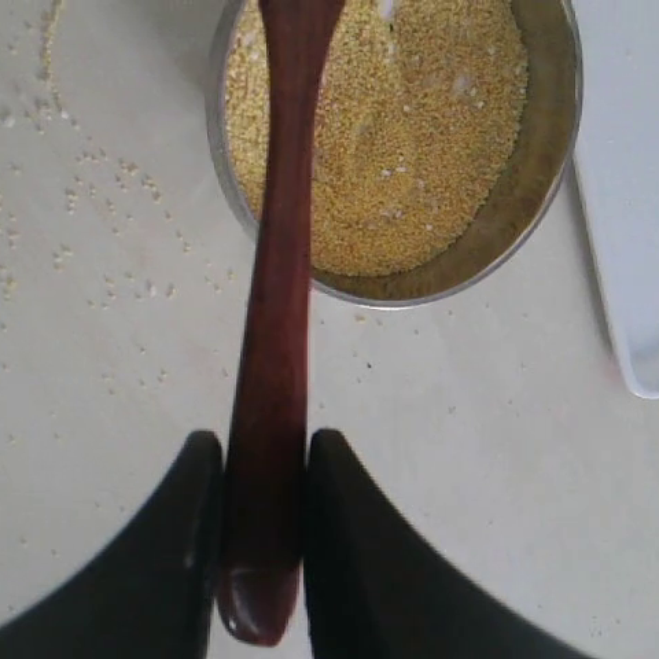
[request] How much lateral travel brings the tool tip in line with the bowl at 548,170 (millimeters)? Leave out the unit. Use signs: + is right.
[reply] 107
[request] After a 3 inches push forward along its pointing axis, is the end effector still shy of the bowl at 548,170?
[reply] yep
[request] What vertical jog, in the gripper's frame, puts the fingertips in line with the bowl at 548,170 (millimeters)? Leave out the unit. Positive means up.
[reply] 28
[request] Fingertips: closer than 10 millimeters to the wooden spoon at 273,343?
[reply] nope
